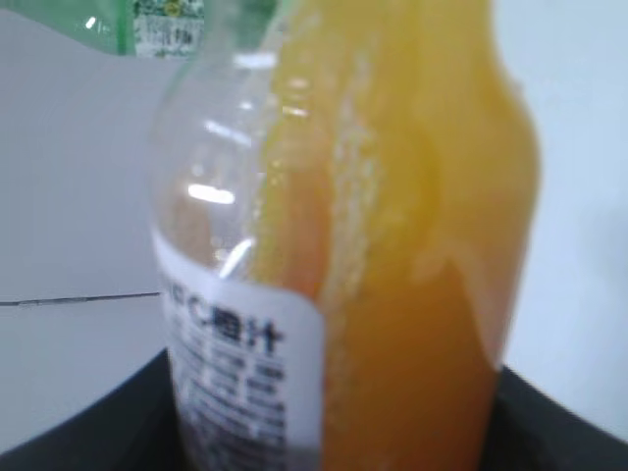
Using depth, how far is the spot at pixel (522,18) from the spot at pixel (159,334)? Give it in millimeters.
343

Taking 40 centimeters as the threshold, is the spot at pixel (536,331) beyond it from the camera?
No

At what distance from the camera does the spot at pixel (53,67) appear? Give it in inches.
13.6

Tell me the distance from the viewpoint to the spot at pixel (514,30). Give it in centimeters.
20.7

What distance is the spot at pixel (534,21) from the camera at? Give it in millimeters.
196

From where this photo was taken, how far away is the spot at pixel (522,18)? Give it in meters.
0.202

